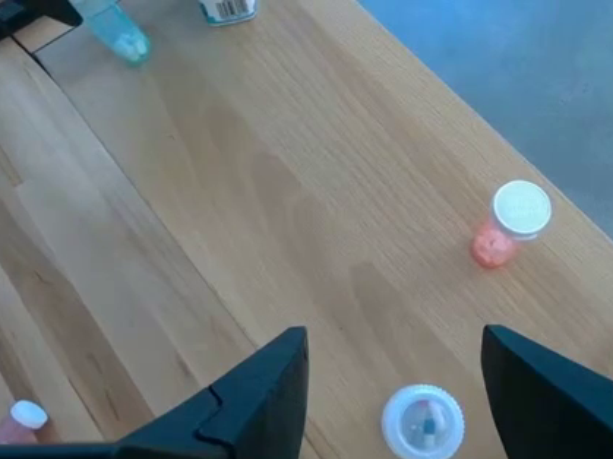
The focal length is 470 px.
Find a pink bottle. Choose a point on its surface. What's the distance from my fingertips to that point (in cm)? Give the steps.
Where the fingertips would meet: pixel (403, 344), depth ≈ 10.9 cm
Pink bottle: pixel (521, 211), depth ≈ 21.5 cm
Forward = object depth − fingertip depth = 21.5 − 10.9 = 10.6 cm
Right of the fingertips ≈ 6.4 cm
Down from the fingertips ≈ -4.2 cm
Straight-line distance = √(forward² + right² + down²) = √(10.6² + 6.4² + (-4.2)²) = 13.1 cm
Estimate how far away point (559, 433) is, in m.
0.075
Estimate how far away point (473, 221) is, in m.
0.280
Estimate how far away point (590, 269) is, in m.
0.270
